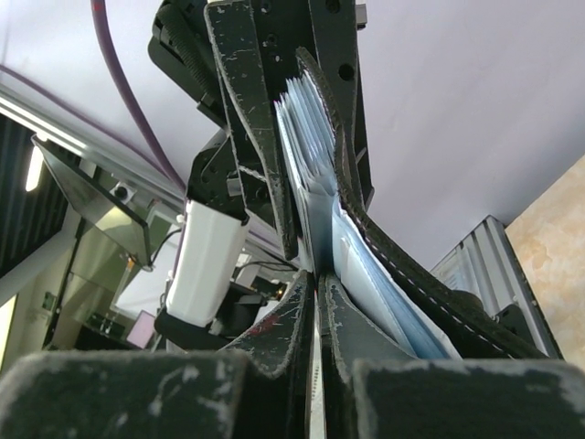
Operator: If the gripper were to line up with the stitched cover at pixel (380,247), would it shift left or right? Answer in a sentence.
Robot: Compared with the jaws, the stitched cover at pixel (380,247) is off to the right.
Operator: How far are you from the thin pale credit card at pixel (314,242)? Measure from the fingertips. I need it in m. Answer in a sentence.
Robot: From the end effector fingertips to the thin pale credit card at pixel (314,242) it is 0.018 metres.
